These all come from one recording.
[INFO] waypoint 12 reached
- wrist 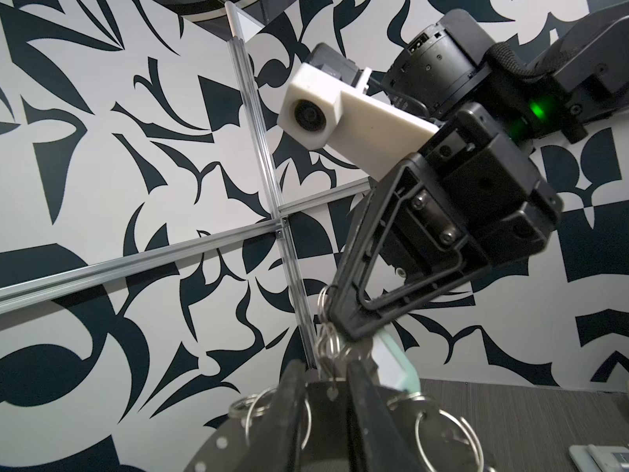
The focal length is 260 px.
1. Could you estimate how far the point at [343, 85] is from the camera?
13.6 centimeters
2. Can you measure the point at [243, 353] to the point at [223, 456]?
62.7 centimeters
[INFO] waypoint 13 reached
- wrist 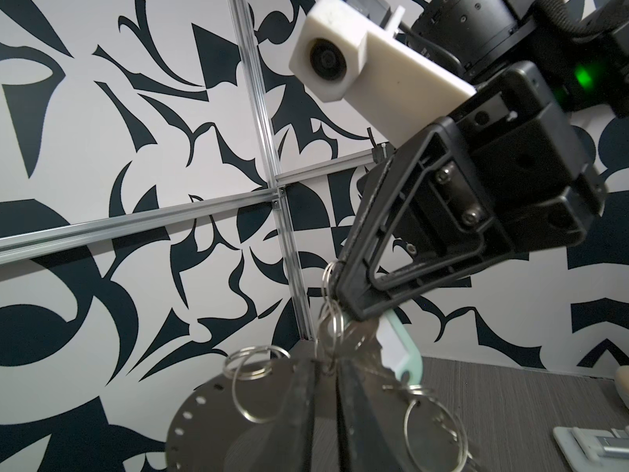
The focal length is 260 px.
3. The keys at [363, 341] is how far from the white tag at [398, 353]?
1.6 centimeters
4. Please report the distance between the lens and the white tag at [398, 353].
10.5 centimeters
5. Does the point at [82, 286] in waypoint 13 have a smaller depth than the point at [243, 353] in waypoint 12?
yes
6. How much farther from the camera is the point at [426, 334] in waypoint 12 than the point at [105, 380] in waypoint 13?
22.6 centimeters
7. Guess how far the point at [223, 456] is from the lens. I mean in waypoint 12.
8.0 centimeters
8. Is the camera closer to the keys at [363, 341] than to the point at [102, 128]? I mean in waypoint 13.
yes
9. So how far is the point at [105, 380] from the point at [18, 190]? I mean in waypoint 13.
28.4 centimeters
